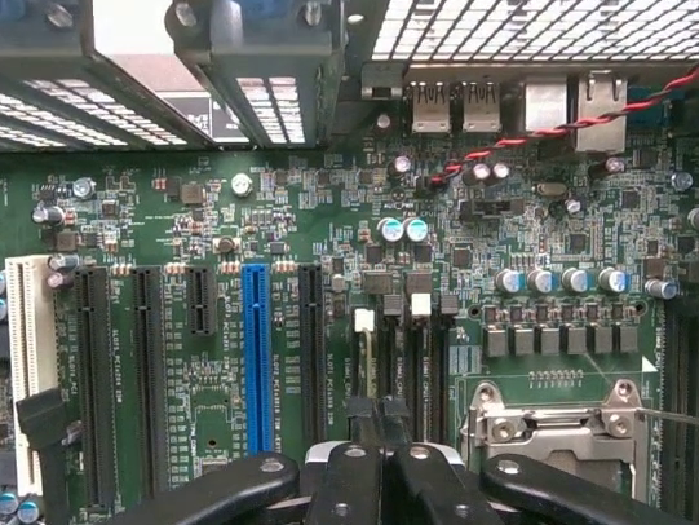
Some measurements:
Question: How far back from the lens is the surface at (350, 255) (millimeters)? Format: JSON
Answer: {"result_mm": 196}

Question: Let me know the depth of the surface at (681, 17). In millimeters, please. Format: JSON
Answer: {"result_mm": 127}

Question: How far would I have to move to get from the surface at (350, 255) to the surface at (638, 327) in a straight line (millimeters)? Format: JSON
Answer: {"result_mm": 120}

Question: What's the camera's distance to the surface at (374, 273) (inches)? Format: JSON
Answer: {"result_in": 7.6}

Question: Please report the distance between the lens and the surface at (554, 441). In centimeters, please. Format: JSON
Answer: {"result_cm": 20.1}

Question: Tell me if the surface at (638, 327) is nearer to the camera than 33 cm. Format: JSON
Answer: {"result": true}

